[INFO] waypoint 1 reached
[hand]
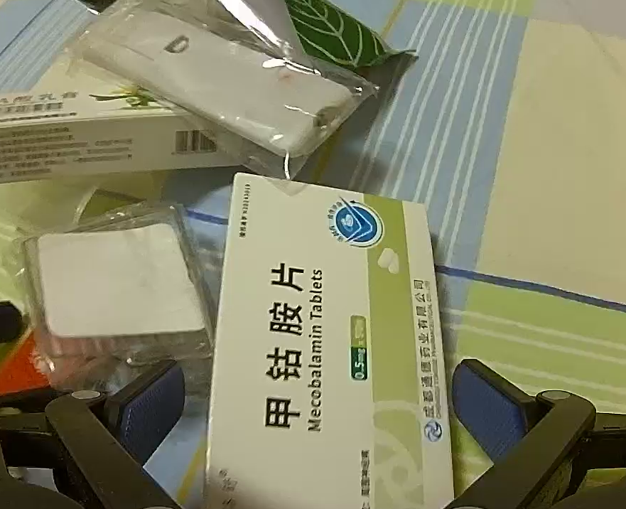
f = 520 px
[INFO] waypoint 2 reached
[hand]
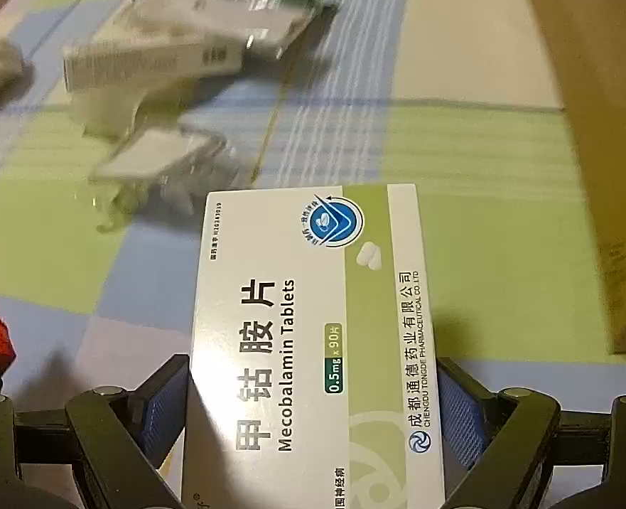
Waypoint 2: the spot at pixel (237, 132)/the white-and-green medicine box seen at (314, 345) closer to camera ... the white-and-green medicine box seen at (314, 345)
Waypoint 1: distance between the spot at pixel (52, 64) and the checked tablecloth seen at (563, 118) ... 31.6 centimeters
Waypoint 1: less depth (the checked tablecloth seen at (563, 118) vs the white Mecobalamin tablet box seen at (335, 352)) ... the white Mecobalamin tablet box
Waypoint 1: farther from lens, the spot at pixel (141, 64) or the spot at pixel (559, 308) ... the spot at pixel (141, 64)
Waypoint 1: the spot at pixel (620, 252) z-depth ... 18.9 centimeters
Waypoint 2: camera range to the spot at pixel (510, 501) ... 6.2 centimeters
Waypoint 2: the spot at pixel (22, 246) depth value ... 31.4 centimeters
